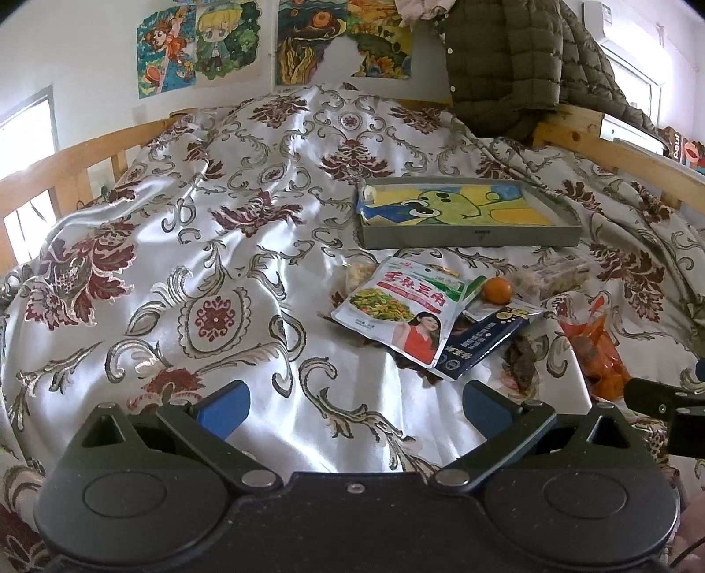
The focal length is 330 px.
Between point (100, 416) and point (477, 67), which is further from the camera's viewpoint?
point (477, 67)

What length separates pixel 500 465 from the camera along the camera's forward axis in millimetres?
61

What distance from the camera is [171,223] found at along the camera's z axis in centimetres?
35.1

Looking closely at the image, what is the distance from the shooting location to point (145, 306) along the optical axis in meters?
0.258

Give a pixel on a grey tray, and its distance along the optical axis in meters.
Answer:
[466, 235], 0.429 meters

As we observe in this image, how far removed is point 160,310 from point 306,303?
0.466 feet

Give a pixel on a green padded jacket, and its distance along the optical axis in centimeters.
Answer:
[506, 66], 69.5 centimeters

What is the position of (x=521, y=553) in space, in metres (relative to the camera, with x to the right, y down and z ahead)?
(0.026, 0.040, 0.036)

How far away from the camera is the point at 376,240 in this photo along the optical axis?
439mm

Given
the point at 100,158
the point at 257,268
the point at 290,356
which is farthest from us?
the point at 100,158

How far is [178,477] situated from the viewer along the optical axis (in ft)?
0.173

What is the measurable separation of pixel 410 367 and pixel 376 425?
0.074 metres

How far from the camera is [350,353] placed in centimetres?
26.5

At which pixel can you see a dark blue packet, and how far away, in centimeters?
[482, 344], 27.4 centimeters

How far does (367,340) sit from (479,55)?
38.34 inches

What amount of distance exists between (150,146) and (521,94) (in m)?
0.988

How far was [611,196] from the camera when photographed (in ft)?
1.595

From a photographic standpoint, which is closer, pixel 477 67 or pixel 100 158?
pixel 100 158

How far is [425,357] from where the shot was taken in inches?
10.27

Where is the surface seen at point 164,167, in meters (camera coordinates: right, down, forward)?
(-0.399, -0.286, 0.559)
